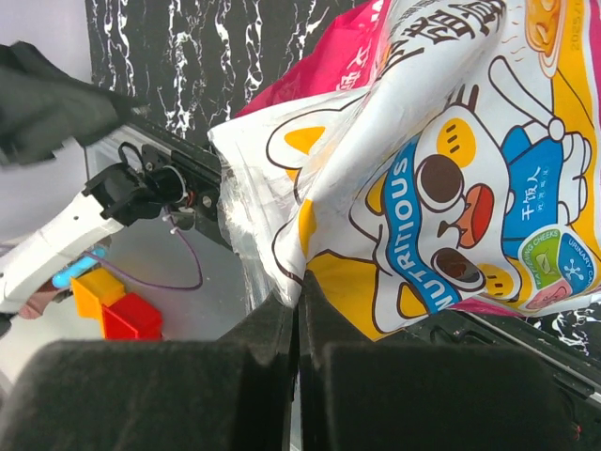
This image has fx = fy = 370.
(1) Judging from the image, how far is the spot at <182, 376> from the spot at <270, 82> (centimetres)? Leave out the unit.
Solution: 48.3
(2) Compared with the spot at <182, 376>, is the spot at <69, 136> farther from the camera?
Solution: yes
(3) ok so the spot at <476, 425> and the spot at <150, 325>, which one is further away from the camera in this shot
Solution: spot at <150, 325>
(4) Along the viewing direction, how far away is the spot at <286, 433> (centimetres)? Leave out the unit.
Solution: 6.6
